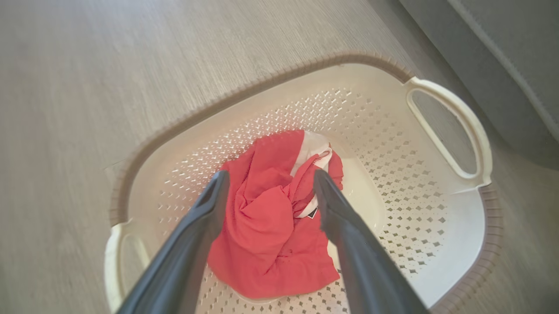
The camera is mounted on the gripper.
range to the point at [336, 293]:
23.5 centimetres.
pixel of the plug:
Not found.
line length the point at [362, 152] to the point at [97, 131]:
41.1 centimetres.
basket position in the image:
[436, 244]
